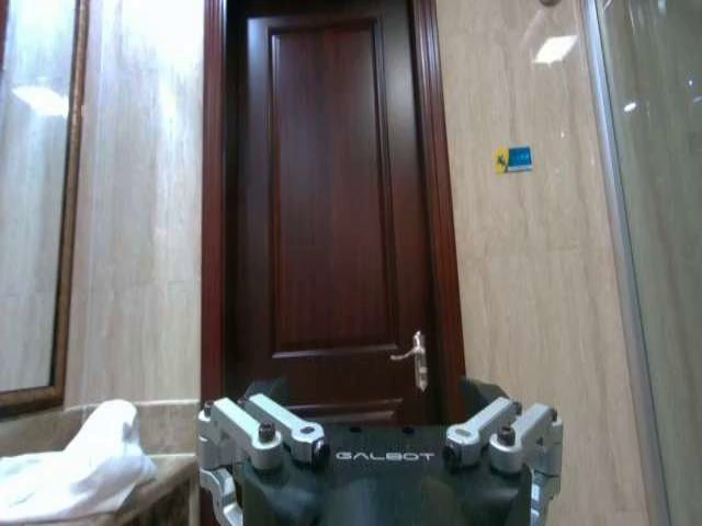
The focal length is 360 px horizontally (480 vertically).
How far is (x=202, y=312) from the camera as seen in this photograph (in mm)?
1110

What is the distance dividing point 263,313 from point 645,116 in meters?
1.236

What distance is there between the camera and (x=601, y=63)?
3.735 feet

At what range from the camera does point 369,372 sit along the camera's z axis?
117.1 centimetres

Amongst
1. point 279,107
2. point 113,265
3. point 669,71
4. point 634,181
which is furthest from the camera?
point 279,107

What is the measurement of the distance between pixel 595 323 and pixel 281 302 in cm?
98.0

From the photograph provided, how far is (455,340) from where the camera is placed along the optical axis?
105.9 centimetres

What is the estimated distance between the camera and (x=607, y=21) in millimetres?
1126

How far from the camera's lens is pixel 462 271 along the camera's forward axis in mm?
1108

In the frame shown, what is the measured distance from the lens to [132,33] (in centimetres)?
125.1

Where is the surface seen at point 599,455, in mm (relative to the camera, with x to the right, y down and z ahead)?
(696, 399, 1004)

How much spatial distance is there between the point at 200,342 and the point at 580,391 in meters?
1.144

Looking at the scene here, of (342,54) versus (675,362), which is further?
(342,54)

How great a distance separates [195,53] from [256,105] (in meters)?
0.231

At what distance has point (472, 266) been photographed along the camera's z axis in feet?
3.638

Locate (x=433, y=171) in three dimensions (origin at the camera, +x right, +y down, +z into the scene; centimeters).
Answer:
(25.7, -23.2, 115.0)

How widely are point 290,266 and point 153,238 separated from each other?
17.65 inches

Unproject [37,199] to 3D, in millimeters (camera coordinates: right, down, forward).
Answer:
(-1058, -170, 1198)

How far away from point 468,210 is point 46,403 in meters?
1.274

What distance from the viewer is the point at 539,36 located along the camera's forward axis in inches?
46.89

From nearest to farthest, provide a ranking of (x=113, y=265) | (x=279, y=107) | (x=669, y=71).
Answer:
(x=669, y=71) → (x=113, y=265) → (x=279, y=107)

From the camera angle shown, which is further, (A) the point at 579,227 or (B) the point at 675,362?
(A) the point at 579,227

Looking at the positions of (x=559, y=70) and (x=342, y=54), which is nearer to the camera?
(x=559, y=70)
